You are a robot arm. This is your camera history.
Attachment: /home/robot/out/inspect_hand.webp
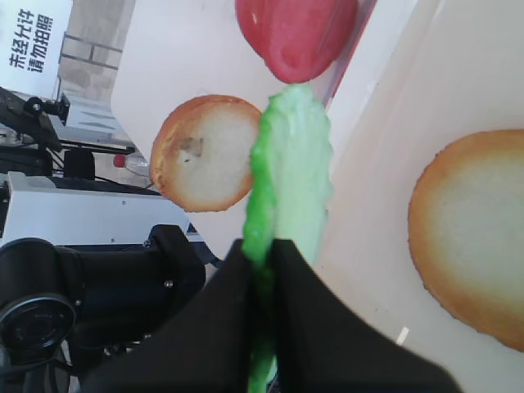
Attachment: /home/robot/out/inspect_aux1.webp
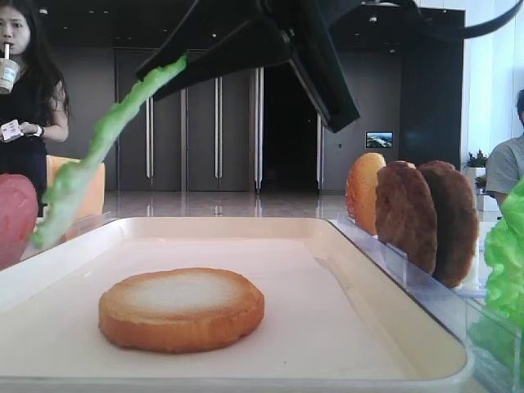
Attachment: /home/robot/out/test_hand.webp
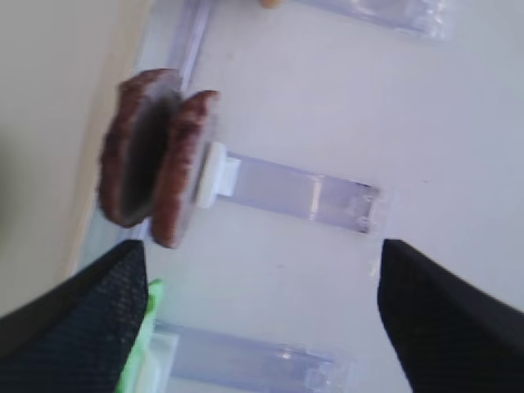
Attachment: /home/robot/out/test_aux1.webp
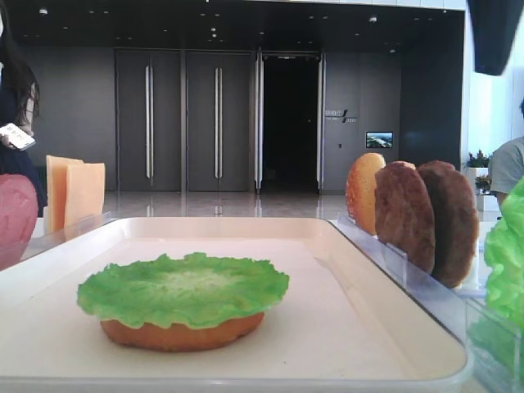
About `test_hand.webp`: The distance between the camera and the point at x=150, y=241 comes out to 28 cm.
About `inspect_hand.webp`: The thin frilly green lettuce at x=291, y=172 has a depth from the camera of 13 cm.
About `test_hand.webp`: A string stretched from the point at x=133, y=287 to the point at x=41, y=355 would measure 4 cm.
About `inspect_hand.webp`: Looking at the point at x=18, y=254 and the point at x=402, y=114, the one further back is the point at x=18, y=254.
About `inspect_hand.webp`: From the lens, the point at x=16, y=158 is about 189 cm away.
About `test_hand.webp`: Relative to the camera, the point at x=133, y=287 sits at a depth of 11 cm.
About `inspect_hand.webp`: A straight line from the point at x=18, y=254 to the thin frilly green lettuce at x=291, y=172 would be 33 cm long.
